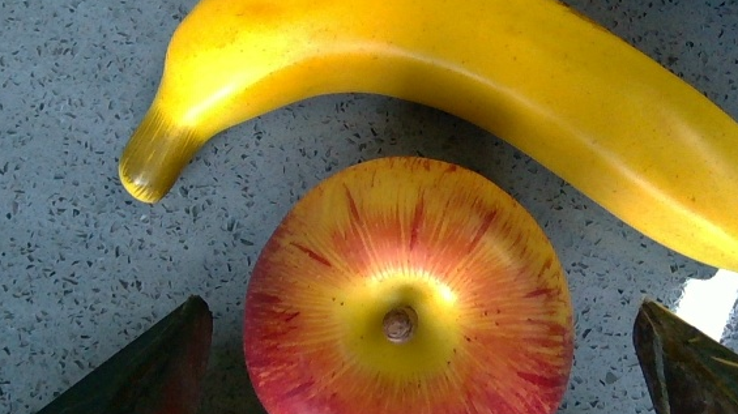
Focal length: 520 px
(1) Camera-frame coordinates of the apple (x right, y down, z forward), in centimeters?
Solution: (0.8, 2.3, 9.8)
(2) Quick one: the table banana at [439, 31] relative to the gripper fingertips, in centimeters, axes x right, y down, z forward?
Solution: (1.0, -6.8, 3.7)
